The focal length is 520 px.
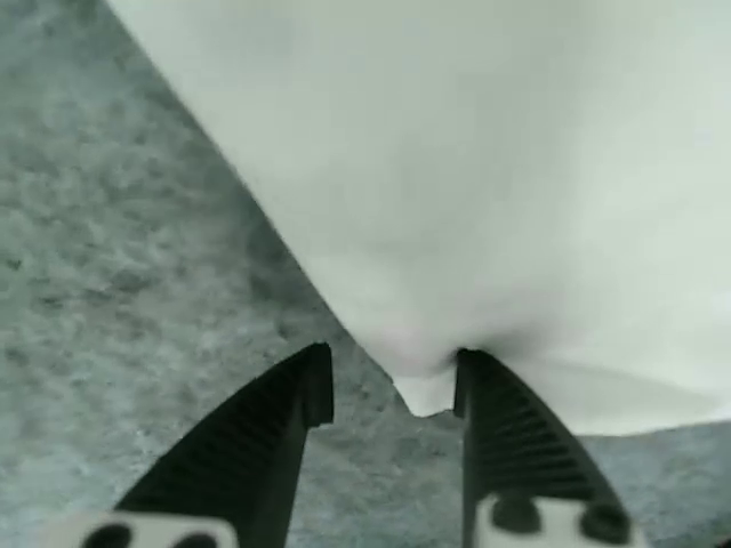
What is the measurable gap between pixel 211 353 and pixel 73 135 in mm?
65

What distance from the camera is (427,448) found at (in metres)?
0.171

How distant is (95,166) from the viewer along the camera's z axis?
0.105 m

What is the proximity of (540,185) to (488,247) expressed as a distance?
0.018m

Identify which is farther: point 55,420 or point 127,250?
point 55,420

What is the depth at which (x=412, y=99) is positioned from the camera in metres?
0.103

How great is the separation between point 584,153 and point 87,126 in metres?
0.100

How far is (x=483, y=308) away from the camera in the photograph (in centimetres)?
13.3

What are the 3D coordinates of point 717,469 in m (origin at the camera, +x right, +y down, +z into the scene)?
(0.116, 0.064, 0.165)

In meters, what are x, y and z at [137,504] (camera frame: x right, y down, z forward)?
(-0.034, 0.037, 0.082)

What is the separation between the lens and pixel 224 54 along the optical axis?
3.75 inches

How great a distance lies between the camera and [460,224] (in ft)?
0.392

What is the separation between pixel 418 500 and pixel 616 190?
143 millimetres

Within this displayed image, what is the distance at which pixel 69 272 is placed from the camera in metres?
0.122

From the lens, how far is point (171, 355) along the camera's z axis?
0.466 feet

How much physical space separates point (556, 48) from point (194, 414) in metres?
0.139

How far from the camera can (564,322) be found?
5.34 inches

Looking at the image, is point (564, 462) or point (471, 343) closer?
point (564, 462)

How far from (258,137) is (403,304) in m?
0.054

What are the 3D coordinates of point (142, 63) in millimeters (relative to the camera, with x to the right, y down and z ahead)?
(-37, -36, 91)

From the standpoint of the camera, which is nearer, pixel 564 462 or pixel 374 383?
pixel 564 462
